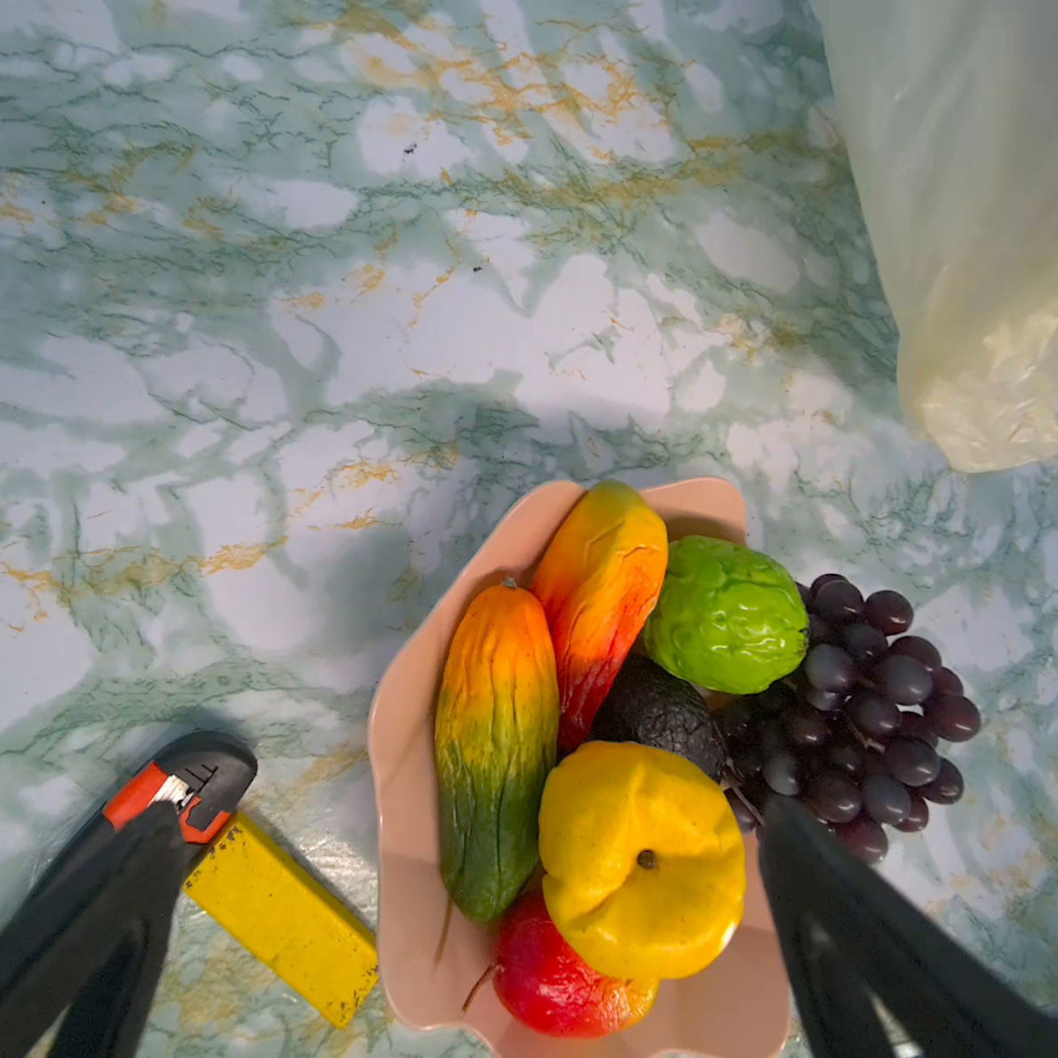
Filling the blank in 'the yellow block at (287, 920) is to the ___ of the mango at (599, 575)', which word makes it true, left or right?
Left
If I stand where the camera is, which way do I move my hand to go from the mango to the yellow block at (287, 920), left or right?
Left
